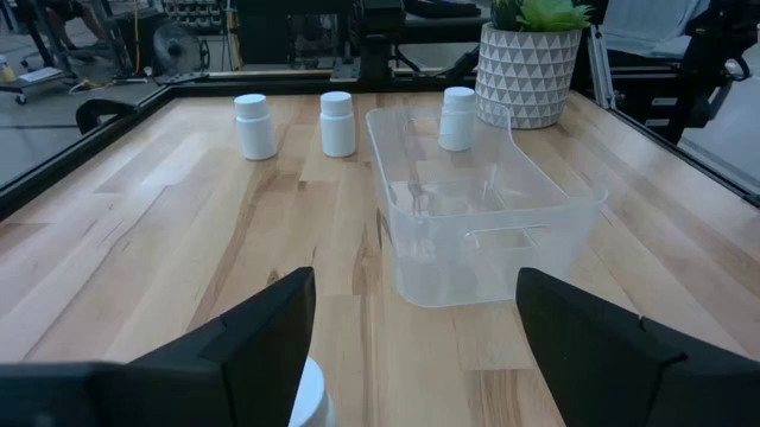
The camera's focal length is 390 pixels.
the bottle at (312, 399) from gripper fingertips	58 millimetres.
